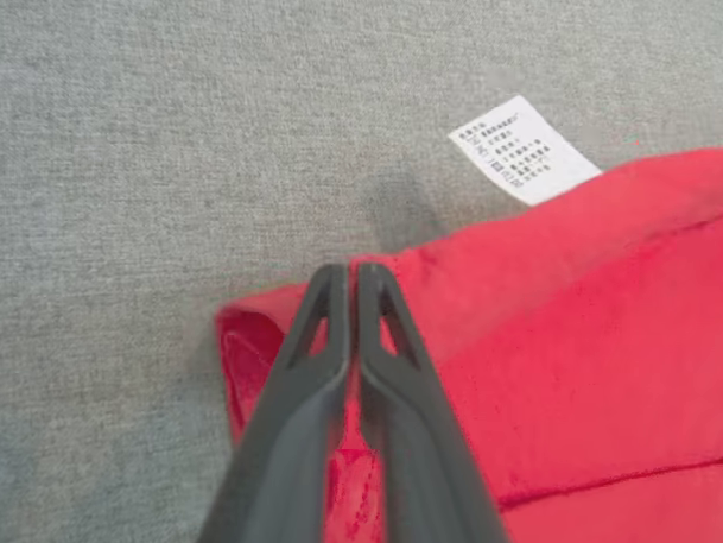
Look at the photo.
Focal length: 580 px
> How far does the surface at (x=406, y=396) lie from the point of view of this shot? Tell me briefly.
From the lens, the surface at (x=406, y=396) is about 0.077 m away.
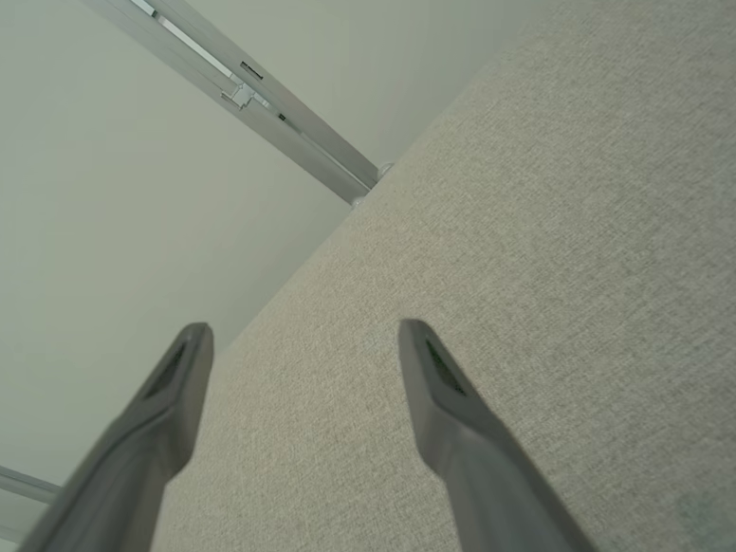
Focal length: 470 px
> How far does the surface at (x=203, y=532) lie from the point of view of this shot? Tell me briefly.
From the lens, the surface at (x=203, y=532) is about 0.317 m away.
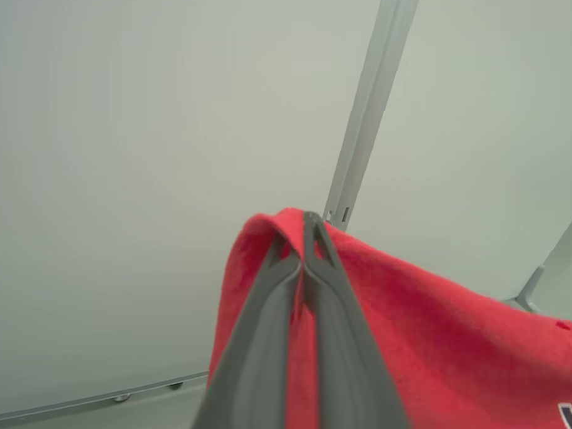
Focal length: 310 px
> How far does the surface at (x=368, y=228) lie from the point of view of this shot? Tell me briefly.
From the lens, the surface at (x=368, y=228) is about 0.680 m away.
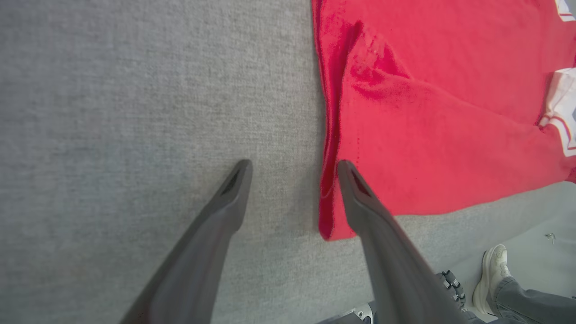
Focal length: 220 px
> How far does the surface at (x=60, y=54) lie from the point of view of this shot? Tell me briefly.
From the lens, the surface at (x=60, y=54) is about 0.073 m away.
